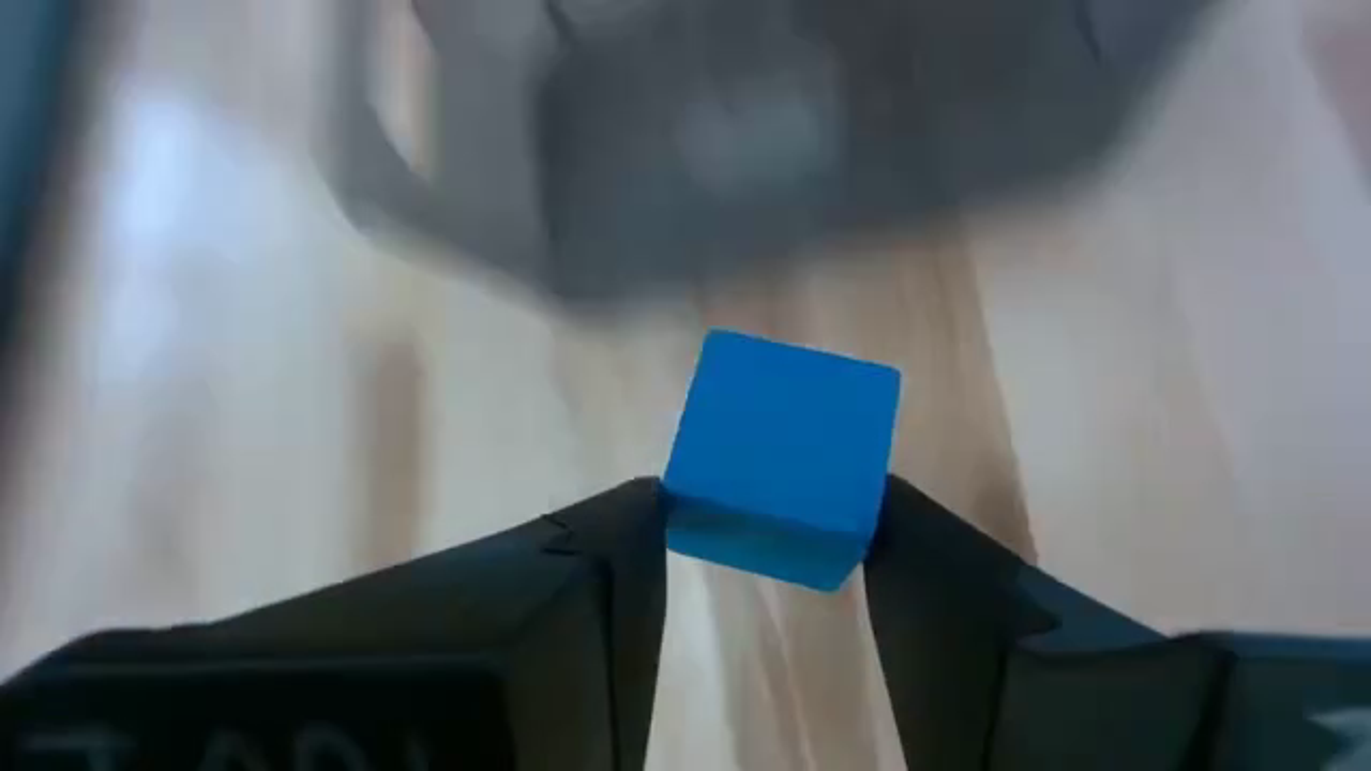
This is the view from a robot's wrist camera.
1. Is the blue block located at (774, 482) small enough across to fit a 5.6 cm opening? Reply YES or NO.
YES
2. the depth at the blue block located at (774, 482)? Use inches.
3.8 in
